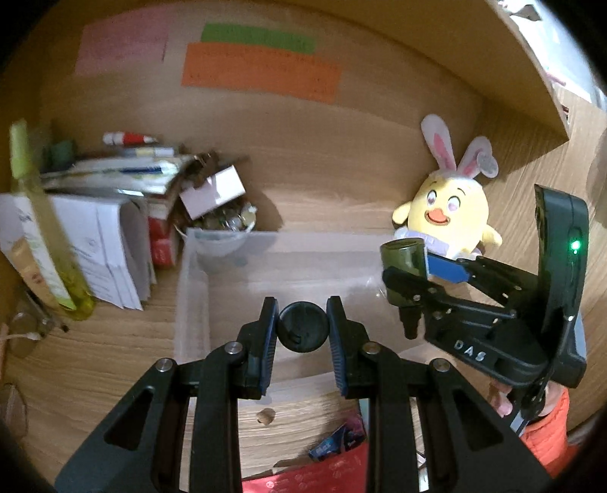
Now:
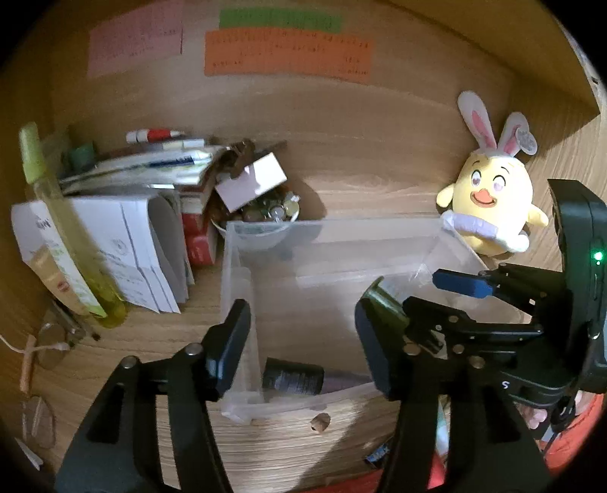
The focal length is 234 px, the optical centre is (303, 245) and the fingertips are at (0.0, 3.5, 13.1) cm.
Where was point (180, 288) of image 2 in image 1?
[143, 287]
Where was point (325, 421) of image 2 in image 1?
[270, 415]
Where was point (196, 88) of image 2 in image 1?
[173, 98]
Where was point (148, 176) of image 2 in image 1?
[121, 181]
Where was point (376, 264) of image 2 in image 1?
[328, 275]
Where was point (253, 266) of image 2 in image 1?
[209, 270]
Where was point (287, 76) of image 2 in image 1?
[257, 93]
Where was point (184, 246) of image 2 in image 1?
[149, 247]
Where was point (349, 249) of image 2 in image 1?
[300, 260]
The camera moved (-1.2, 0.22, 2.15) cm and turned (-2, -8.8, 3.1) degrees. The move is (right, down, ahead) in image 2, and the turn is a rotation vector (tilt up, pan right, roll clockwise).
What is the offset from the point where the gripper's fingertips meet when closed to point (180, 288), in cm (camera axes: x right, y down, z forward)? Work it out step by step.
Match in image 1: (143, 287)
Lens distortion: too large to triangulate
Estimated depth ≈ 21.0 cm
Right of the camera ≈ -12.5 cm
Down from the camera ≈ 4.4 cm
Offset = (right, down, depth) - fingertips = (-12.5, 4.4, 21.0) - (0.0, 3.5, 13.1) = (-12.5, 0.9, 7.9) cm
Would the fingertips close on that exact spot? no
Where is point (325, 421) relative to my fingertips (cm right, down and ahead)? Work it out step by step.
Match in image 1: (270, 415)
Lens distortion: large, but it mostly cancels out here
With the camera's turn undone = (270, 415) rotated by (2, 8.8, -3.1) degrees = (315, 402)
Parallax in y = 402 - 421 = -19 px
Pixels from centre = 402 - 245 = 157 px
Depth = (focal length · move down - pixels from centre · move ahead) / parallax = (234 · 0.22 - 157 · 2.15) / (-19) = (51.48 - 337.55) / (-19) = -286.07 / (-19) = 15.1 cm
Right of the camera ≈ 1.9 cm
Down from the camera ≈ 14.4 cm
Offset = (right, down, depth) - fingertips = (1.9, 14.4, 15.1) - (0.0, 3.5, 13.1) = (1.9, 10.9, 2.0) cm
Would the fingertips close on that exact spot? no
